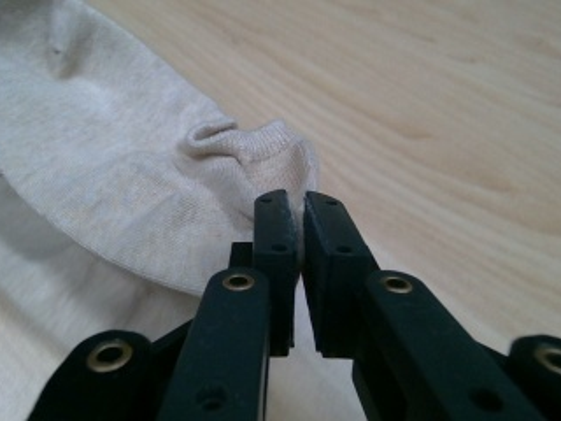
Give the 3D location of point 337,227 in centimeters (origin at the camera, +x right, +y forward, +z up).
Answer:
(1.2, 8.4, -0.4)

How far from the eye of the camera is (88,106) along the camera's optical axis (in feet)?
0.45

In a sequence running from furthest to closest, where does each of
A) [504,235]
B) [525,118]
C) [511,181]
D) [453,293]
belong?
[525,118]
[511,181]
[504,235]
[453,293]

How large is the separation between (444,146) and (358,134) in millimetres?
49

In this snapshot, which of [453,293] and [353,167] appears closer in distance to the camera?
[453,293]

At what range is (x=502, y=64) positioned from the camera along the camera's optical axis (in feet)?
0.91

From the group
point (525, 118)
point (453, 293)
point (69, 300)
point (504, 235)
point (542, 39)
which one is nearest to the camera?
point (69, 300)

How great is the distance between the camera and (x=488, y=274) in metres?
0.17

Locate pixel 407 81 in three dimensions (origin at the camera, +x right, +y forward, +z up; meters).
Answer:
(0.081, 0.247, 0.083)

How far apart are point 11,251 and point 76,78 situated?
6.9 cm

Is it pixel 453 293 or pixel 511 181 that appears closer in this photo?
pixel 453 293

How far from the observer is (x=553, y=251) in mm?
183

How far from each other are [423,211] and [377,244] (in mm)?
33

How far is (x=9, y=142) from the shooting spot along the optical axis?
11.4 cm

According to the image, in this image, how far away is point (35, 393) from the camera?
120 millimetres

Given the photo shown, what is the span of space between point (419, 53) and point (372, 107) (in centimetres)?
7.9

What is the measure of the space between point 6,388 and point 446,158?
218 millimetres

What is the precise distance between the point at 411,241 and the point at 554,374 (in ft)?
0.40

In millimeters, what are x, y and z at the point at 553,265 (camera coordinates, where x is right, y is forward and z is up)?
(124, 178, -25)

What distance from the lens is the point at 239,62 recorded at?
9.26 inches

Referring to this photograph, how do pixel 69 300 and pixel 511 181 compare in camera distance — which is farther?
pixel 511 181

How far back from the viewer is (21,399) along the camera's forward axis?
4.67 inches

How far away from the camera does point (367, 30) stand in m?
0.28
